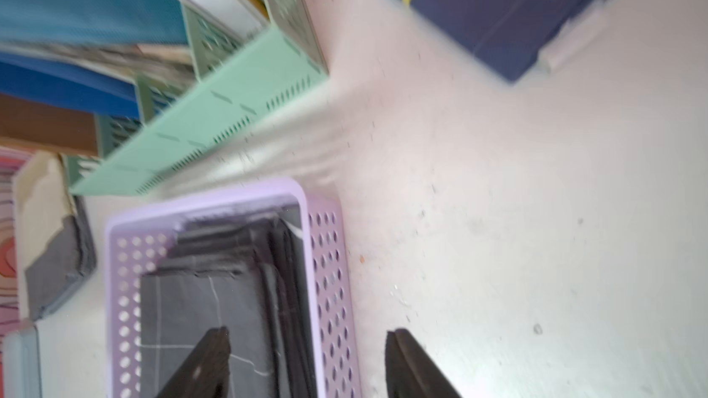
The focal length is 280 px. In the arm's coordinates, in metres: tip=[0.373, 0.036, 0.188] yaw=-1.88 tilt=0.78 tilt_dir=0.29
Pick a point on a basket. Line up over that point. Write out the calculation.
Basket: at (329, 265)
Going straight down, the gripper lands at: (415, 279)
Error right in the picture ≈ -0.058 m
Error up in the picture ≈ 0.011 m
Picture right, in the arm's axes = (cos(yaw), sin(yaw)) = (cos(-1.88), sin(-1.88)) = (-0.304, -0.953)
Picture up, in the arm's axes = (-sin(yaw), cos(yaw)) = (0.953, -0.304)
Move = error right · picture right + error up · picture up = -0.058 · (-0.304, -0.953) + 0.011 · (0.953, -0.304) = (0.028, 0.052) m
Goal = tip + move = (0.373, 0.036) + (0.028, 0.052) = (0.401, 0.088) m
Distance to move = √(0.028² + 0.052²) = 0.059 m
Lined up before the move (within 0.02 m)? 0.059 ≥ 0.02, so no
